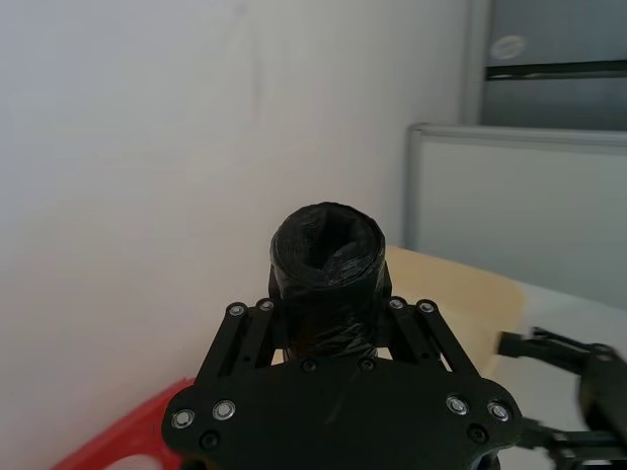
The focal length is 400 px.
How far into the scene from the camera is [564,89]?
761mm

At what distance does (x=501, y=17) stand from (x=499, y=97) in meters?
0.15

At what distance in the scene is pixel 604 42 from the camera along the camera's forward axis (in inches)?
27.52

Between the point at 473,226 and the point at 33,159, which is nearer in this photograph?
the point at 33,159

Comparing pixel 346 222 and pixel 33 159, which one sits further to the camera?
pixel 33 159

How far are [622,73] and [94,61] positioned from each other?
0.83m

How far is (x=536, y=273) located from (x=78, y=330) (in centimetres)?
75.7

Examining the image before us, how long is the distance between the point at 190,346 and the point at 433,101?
2.226 ft

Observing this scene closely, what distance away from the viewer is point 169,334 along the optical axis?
1.494 ft

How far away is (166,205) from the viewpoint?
0.42m

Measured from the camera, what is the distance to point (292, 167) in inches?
22.36

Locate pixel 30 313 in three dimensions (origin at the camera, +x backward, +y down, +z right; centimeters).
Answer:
(-33.3, 6.6, -23.8)

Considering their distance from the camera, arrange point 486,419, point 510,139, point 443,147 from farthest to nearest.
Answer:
1. point 443,147
2. point 510,139
3. point 486,419

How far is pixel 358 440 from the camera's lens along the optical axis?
0.315 feet

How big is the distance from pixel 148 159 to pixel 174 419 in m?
0.34

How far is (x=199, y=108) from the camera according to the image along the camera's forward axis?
0.43 meters

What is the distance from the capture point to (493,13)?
0.79 meters

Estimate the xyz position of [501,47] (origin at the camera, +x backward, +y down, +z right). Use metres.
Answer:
(-0.802, -0.381, 0.382)

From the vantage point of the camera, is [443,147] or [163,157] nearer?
[163,157]

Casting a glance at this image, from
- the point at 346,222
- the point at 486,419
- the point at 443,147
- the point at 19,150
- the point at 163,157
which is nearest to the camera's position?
the point at 486,419

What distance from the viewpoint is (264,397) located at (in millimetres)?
109

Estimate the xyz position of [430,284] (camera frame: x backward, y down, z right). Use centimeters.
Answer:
(-64.6, 8.0, 19.1)

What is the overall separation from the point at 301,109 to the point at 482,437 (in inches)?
20.13
